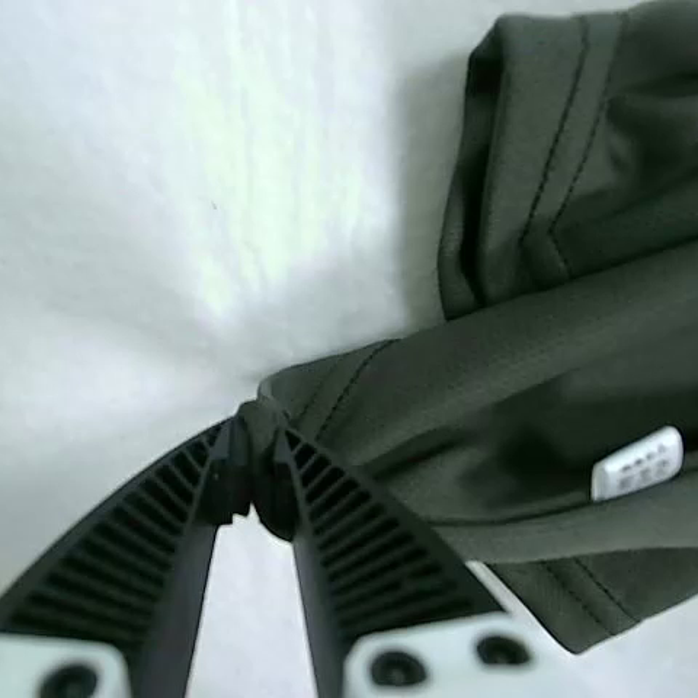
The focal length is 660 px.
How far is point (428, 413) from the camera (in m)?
0.133
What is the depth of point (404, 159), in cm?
13.5
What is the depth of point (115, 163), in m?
0.135
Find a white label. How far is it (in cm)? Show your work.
Location: (634, 467)
Opposite edges: (625, 446), (646, 488)
Apparent size = √((646 − 625)² + (488 − 446)²) = 47 px
Actual size ≈ 1.0 cm
Distance from the camera = focal length × actual size / apparent size = 660 × 1.0 / 47 = 14.0 cm
